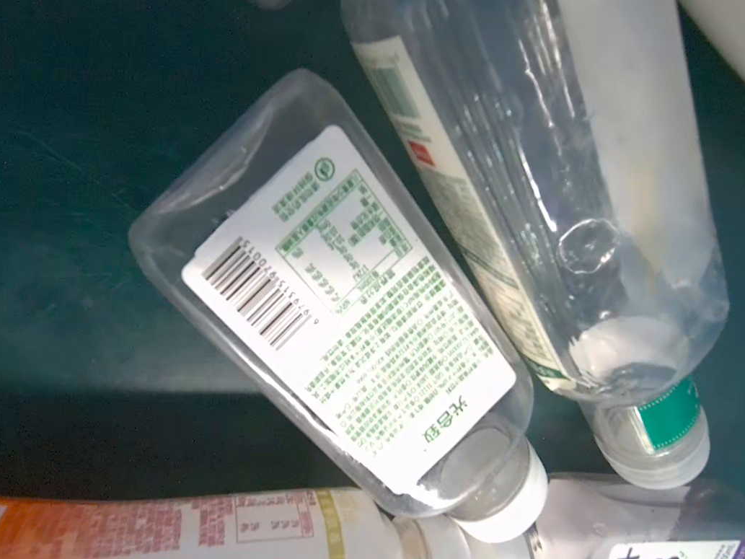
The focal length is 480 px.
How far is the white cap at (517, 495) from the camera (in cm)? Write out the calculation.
Real size ≈ 3.5 cm
Edge pixels: (476, 539), (544, 467)
Size in the image = √((544 − 476)² + (539 − 467)²) = 99 px
Depth = focal length × real size / size in the image = 480 × 3.5 / 99 = 17.0 cm
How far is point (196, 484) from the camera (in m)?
0.181
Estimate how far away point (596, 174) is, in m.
0.114
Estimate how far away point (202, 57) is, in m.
0.142
